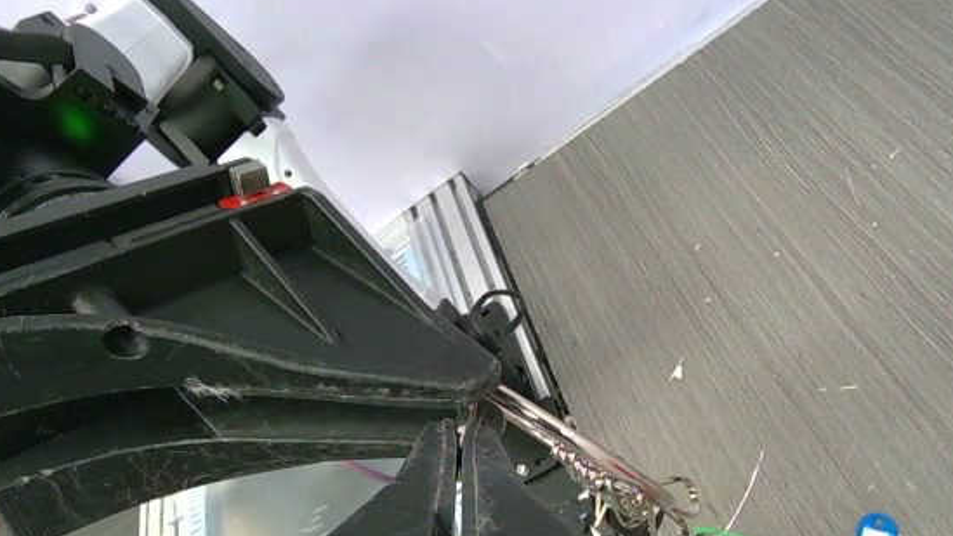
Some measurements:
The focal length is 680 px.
How far into the scene is the blue-tagged key @ (879, 533), counting from the camera? No need to be exact. Answer: around 0.44 m
If I wanted my jaws lined up with the blue-tagged key @ (879, 533), how far would I slide sideways? No need to be exact. Answer: right 0.27 m
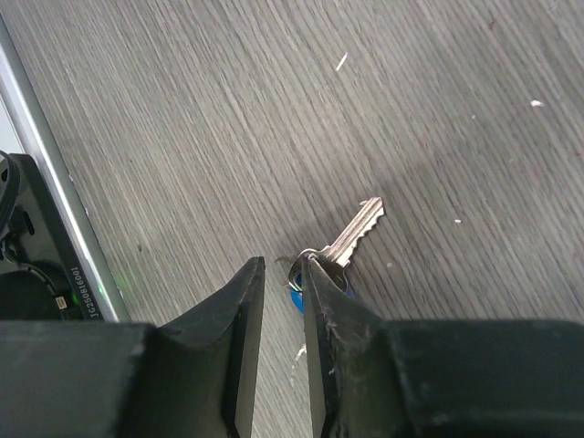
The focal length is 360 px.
How far into the scene is the silver key @ (333, 257), counting from the camera? No need to be exact. Answer: around 0.15 m
If I wanted my jaws lined up with the silver key @ (333, 257), how far would I slide sideways? No need to be exact. Answer: right 0.02 m
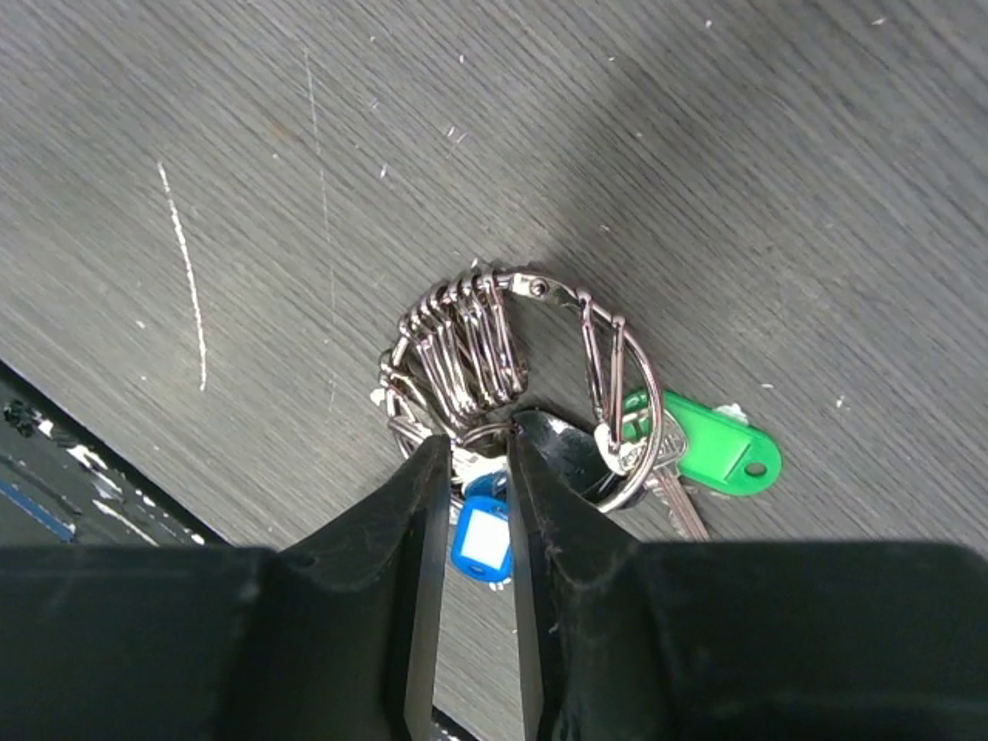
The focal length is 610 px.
How far into the scene is the blue-tagged key @ (482, 541), counting from the camera? No need to be exact. Answer: around 0.20 m
If I wanted my jaws lined up with the green tag @ (732, 456), how far would I slide sideways? No need to be exact. Answer: right 0.07 m
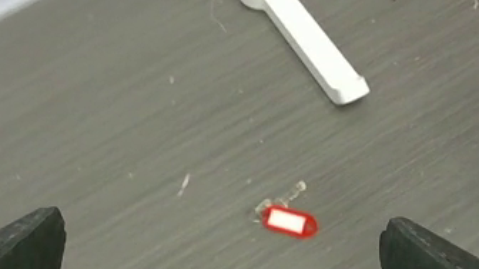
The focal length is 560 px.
How far into the scene is the red tag @ (282, 219), counting from the camera? No need to be exact. Answer: around 0.49 m
If I wanted my jaws lined up with the red tag @ (282, 219), how far would I slide sideways? No need to be exact. Answer: right 0.05 m
